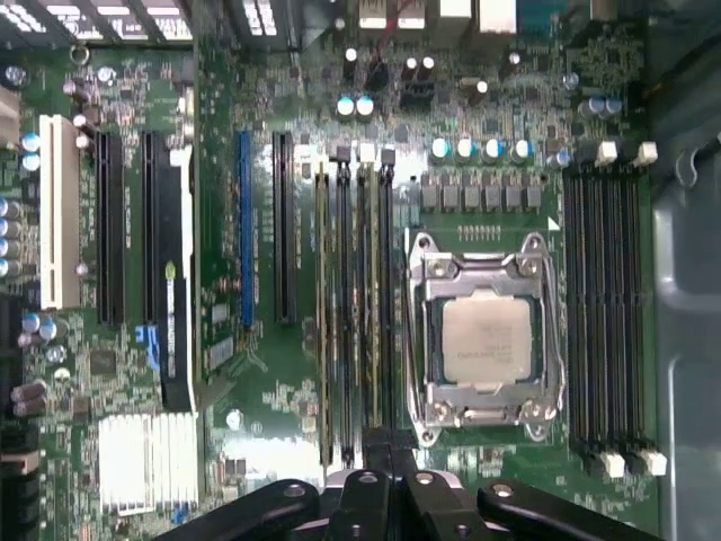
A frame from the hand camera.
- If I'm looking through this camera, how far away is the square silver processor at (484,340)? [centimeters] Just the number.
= 21.3
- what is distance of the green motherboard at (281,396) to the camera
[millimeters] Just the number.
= 214
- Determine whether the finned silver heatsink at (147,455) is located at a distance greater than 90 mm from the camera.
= yes
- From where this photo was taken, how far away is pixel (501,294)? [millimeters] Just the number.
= 215
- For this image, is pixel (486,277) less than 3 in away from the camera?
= no
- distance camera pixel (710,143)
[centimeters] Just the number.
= 19.5
